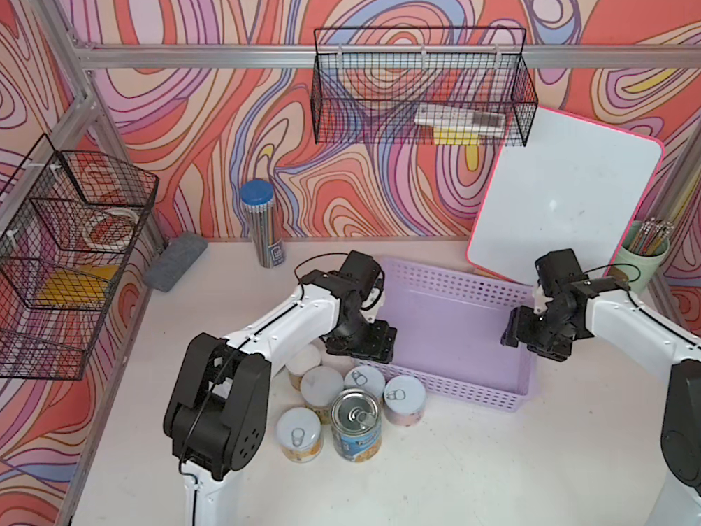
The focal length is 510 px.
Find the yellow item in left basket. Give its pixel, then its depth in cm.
(75, 285), 72.6 cm
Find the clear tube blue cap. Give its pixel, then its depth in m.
(256, 193), 1.167 m
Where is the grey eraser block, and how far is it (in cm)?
(172, 264), 115.0 cm
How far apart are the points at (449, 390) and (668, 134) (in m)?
0.699
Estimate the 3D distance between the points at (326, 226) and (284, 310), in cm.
63.8
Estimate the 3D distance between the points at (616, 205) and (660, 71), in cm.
27.4
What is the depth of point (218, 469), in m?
0.540
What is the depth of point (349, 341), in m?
0.833
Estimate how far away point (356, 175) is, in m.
1.137
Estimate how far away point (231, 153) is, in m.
1.087
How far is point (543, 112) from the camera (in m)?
0.952
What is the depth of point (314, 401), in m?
0.882
